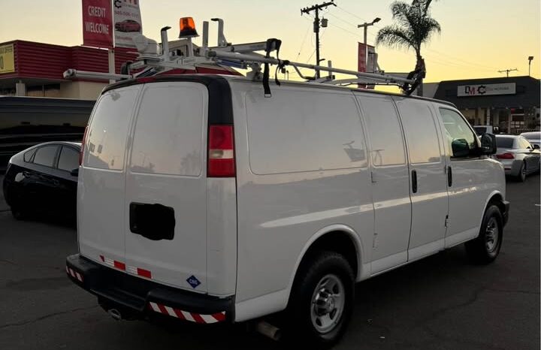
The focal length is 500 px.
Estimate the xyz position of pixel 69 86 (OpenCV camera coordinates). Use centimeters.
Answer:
(-1062, -466, 2648)

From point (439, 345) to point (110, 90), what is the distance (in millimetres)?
3303

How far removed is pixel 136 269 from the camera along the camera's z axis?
3484 mm

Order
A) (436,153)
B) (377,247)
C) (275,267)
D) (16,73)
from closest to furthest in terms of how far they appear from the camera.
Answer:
1. (275,267)
2. (377,247)
3. (436,153)
4. (16,73)

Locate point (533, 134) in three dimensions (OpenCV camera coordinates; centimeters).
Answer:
(1127, -173, 2152)

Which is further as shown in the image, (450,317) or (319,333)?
(450,317)

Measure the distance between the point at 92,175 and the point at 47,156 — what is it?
520 centimetres

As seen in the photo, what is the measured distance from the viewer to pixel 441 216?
5.02m

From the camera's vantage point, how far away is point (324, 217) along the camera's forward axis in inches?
143

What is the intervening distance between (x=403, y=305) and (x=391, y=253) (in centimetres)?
75

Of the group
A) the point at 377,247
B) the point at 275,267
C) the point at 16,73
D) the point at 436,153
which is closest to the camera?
the point at 275,267

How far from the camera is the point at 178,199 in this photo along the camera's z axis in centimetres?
321

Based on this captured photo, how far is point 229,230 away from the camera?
3.04 m

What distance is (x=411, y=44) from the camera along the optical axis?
25891 mm

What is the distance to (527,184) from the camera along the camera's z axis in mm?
15195

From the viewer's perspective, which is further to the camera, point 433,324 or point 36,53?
point 36,53

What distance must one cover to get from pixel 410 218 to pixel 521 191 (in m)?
10.6

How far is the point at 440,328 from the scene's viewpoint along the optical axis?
14.1 ft

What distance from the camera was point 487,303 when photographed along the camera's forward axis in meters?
4.91

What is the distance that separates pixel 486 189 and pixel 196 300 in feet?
13.5

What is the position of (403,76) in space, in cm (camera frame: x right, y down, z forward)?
(163, -122, 616)

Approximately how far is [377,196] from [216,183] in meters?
1.66

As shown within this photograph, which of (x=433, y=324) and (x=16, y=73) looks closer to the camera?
(x=433, y=324)
